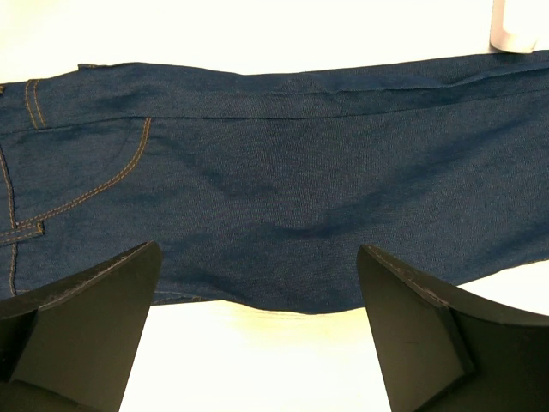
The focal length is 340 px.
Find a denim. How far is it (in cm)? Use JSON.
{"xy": [260, 178], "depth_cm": 30.5}
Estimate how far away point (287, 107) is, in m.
0.31
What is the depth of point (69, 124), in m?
0.30
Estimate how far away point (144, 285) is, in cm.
13.2
